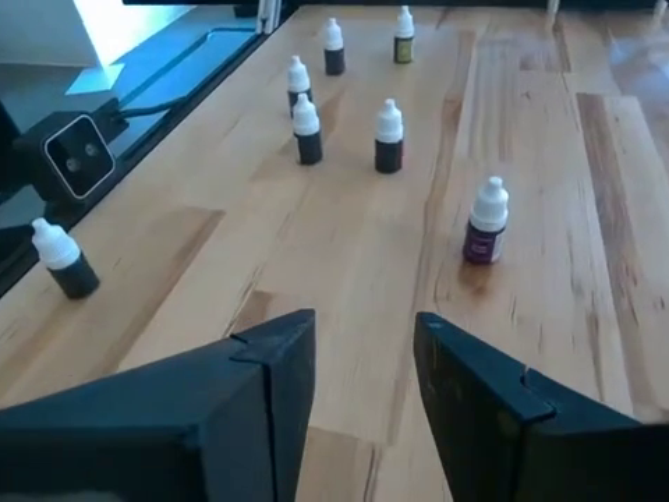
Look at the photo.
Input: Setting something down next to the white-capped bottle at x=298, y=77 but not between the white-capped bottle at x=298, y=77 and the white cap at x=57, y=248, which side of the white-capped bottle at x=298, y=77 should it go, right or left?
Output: right
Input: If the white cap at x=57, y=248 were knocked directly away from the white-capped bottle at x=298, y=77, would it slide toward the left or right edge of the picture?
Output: left
